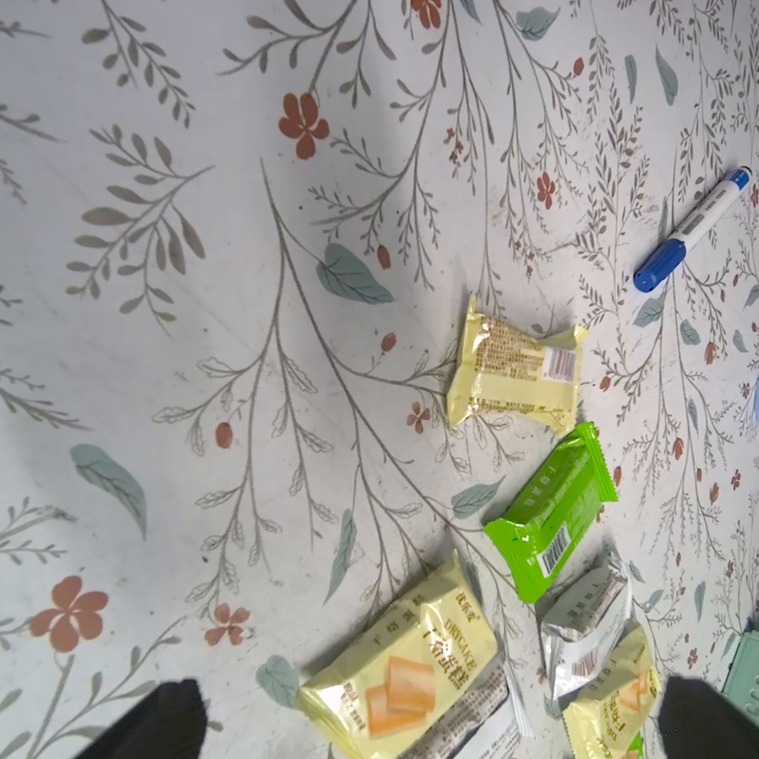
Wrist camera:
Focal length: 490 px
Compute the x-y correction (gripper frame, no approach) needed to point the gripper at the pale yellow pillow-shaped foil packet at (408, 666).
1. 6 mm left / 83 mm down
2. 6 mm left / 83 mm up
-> 1
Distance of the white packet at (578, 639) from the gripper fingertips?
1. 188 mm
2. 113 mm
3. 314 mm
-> 1
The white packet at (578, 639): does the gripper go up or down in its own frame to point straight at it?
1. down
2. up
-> 1
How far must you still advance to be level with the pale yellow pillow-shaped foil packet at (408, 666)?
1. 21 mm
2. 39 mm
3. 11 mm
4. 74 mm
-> 4
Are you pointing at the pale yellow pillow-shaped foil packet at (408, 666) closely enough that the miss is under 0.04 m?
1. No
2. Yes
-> 1
